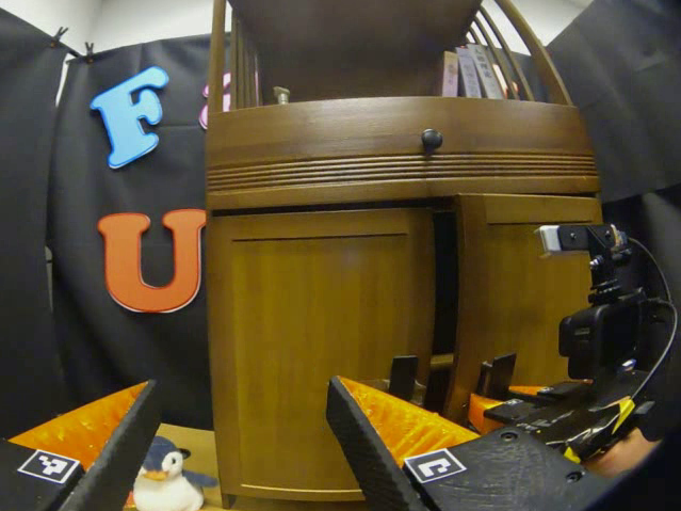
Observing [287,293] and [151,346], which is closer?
[287,293]

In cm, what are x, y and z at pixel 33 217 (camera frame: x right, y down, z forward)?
(-72.7, -9.7, 57.0)

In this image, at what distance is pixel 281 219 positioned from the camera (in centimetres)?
37.1

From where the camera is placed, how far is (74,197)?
0.668 m

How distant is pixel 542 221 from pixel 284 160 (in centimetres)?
32.6

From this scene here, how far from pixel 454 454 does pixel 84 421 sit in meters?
0.123

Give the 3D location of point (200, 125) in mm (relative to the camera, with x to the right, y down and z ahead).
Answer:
(-355, -395, 787)

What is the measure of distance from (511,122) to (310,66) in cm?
56.7

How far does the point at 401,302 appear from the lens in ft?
1.257

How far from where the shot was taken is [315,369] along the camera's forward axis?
1.260ft

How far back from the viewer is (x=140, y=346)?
29.34 inches

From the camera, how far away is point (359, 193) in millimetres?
369

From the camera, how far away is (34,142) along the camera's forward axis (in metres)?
0.548

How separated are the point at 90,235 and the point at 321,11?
0.835 m

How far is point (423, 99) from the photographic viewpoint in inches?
14.95

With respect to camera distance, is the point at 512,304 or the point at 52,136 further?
the point at 52,136
